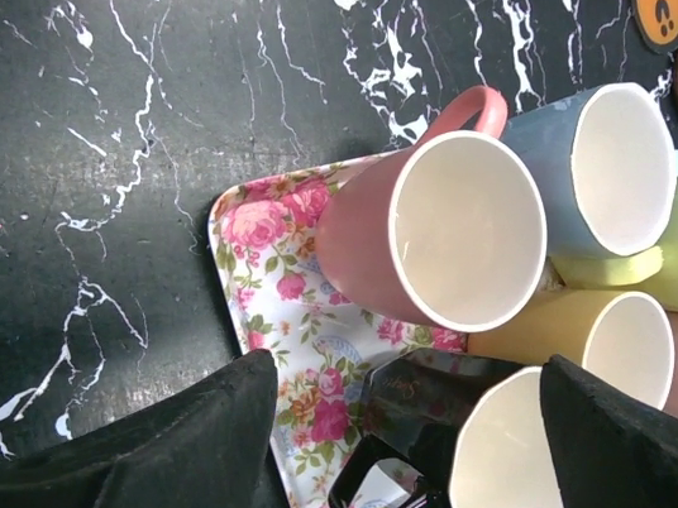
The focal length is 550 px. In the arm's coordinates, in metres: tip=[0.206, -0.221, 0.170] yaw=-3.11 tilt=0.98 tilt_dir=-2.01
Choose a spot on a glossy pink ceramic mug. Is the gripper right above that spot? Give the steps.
Glossy pink ceramic mug: pixel (430, 225)
Where the gripper would land: (243, 324)
Offset right in the picture ≈ 0.079 m
Offset up in the picture ≈ 0.050 m
Picture right, in the arm's axes = (cos(yaw), sin(yaw)) = (cos(-3.11), sin(-3.11)) = (-1.000, -0.032)
Picture up, in the arm's axes = (-sin(yaw), cos(yaw)) = (0.032, -1.000)
Move = offset right × picture right + offset up × picture up = 0.079 × (-1.000, -0.032) + 0.050 × (0.032, -1.000) = (-0.077, -0.053) m
Target = tip + move = (0.206, -0.221) + (-0.077, -0.053) = (0.129, -0.274) m
Distance to move = √((-0.077)² + (-0.053)²) = 0.093 m
Lined up (within 0.02 m)? 0.093 ≥ 0.02, so no
